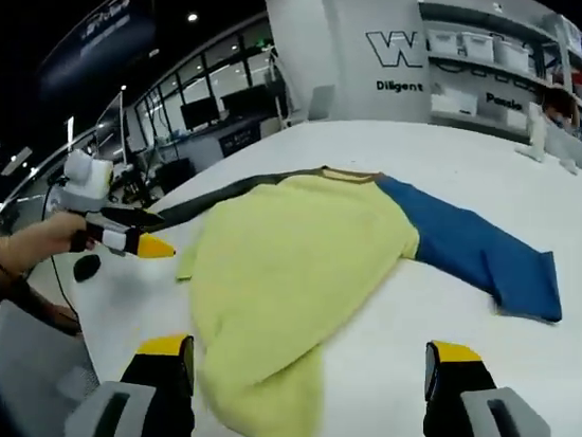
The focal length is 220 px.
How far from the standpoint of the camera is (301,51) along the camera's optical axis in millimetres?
1984

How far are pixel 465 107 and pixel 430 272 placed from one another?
2166 millimetres

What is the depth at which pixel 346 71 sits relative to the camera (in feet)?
7.028

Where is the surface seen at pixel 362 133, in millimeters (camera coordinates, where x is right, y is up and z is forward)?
(243, 300, 714)

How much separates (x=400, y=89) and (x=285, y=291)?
2616mm

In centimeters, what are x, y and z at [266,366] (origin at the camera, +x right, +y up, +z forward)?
(-2.1, -11.5, 14.7)

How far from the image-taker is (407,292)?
179 millimetres

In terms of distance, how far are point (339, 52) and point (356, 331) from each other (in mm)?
2752

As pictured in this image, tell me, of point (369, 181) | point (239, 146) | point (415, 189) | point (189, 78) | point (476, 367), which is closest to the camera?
point (476, 367)

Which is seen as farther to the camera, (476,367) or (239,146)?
(239,146)

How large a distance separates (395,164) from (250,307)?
0.405 m

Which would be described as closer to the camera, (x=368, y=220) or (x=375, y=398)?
(x=375, y=398)

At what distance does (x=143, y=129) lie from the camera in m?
4.983

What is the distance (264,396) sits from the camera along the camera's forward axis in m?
0.126

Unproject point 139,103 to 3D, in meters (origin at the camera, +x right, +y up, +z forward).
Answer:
(-4.241, 3.315, 4.554)

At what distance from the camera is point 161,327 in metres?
0.197

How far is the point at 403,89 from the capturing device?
1948 mm

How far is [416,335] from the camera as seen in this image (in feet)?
0.462

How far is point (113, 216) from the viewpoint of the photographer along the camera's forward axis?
0.251 m

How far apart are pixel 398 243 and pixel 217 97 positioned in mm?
4450

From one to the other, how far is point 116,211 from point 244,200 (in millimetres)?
224

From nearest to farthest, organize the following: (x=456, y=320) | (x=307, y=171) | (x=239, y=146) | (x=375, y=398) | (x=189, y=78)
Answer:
1. (x=375, y=398)
2. (x=456, y=320)
3. (x=307, y=171)
4. (x=239, y=146)
5. (x=189, y=78)

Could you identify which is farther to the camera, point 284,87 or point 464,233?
point 284,87
